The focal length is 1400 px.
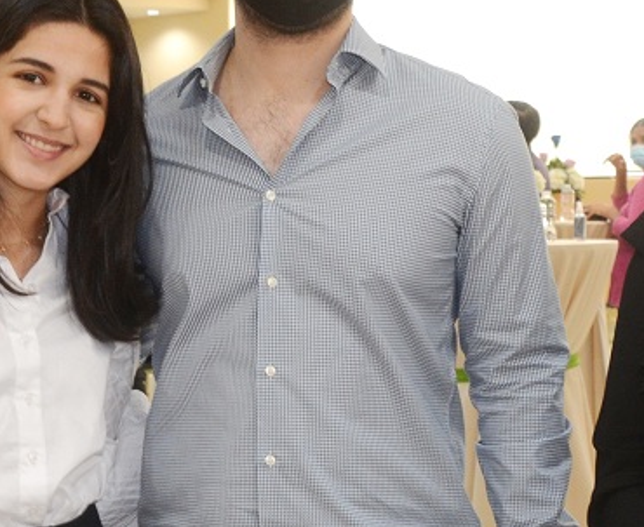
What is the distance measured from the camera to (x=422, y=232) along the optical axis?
67.2 inches

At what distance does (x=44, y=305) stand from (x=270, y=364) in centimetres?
27

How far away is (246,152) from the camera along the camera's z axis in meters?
1.73

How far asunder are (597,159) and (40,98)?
12085mm

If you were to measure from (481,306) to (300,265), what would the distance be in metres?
0.24

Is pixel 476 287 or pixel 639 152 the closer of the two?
pixel 476 287

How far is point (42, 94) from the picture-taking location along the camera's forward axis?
5.48 ft

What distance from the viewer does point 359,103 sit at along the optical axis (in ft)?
5.78

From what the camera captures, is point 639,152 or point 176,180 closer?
point 176,180

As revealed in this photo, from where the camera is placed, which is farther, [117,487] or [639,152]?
[639,152]

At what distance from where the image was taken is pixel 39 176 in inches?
65.7

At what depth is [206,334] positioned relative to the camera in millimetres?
1715

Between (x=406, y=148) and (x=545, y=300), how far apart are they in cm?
26

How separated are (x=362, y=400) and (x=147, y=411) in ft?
1.04

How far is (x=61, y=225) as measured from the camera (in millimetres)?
1751

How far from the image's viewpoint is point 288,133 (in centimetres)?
177

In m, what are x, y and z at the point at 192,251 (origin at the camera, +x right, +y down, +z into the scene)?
(-0.16, -0.01, 1.73)

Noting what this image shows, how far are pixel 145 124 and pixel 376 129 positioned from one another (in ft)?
0.99

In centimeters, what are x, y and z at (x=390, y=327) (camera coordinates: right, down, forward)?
(8, 8, 170)

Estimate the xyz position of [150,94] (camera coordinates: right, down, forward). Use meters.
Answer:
(-0.23, -0.23, 1.94)

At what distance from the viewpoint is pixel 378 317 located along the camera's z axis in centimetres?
169
